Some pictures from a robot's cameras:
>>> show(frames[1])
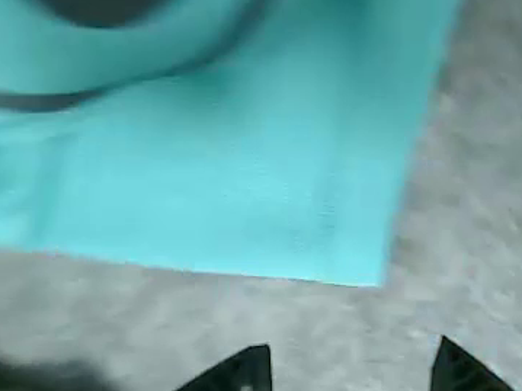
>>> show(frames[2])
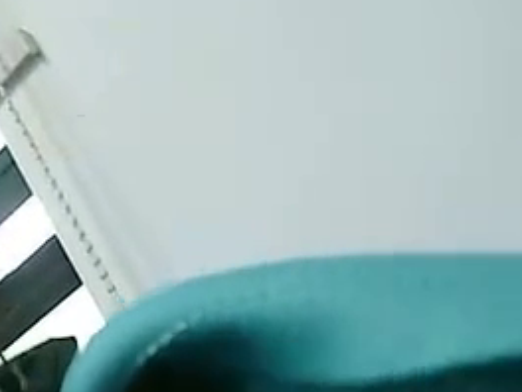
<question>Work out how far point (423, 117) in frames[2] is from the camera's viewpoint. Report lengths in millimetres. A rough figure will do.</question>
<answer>Somewhere near 589 mm.</answer>
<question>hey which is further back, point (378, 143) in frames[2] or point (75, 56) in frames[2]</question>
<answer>I think point (75, 56) in frames[2].</answer>
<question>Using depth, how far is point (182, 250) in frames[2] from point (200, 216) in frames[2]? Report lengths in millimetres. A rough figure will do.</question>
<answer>Best guess: 30 mm.</answer>
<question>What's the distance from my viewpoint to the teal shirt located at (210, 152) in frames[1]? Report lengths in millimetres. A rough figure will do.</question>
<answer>I'd say 174 mm.</answer>
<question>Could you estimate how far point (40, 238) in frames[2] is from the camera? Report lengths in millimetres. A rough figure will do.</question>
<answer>1059 mm.</answer>
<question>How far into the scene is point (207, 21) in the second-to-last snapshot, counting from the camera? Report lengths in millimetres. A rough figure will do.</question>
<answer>It's about 166 mm away.</answer>
